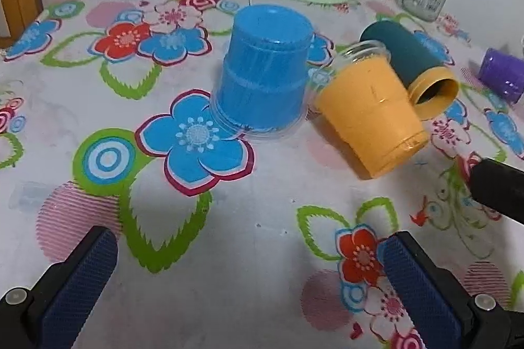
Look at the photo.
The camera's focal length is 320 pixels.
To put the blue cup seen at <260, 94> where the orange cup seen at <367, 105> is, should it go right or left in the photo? Right
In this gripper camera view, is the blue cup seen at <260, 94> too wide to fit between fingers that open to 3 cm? Yes
